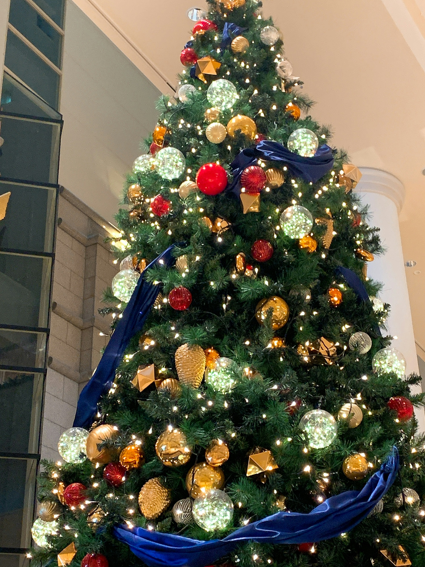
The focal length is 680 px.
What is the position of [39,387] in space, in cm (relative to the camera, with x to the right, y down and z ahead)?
(-170, 103, 672)

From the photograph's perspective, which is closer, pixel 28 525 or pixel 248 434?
pixel 248 434

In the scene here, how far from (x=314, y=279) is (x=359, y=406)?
0.47m

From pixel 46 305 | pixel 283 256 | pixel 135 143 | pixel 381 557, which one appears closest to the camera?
pixel 381 557

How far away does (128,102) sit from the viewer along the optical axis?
29.4 ft

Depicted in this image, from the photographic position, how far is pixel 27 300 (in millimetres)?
6961

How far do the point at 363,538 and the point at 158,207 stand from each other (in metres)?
1.39

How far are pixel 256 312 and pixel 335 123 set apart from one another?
381 cm

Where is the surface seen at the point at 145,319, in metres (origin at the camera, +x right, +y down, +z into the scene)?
(-0.24, 0.13, 2.44)

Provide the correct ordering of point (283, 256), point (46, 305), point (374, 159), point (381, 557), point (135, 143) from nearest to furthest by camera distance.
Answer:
point (381, 557)
point (283, 256)
point (374, 159)
point (46, 305)
point (135, 143)

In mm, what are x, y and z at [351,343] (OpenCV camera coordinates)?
(490, 213, 2369)

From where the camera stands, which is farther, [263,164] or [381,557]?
[263,164]

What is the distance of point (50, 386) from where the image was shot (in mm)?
6830

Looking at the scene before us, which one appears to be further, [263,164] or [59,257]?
[59,257]

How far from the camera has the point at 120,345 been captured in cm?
241

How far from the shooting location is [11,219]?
7.06 m

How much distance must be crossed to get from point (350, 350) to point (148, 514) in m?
0.89

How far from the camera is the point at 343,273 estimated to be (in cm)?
250

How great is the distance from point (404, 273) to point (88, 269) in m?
3.73

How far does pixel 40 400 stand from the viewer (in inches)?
262

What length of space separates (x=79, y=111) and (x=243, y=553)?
284 inches

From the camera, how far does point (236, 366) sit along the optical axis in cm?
207

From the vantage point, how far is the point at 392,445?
205 cm
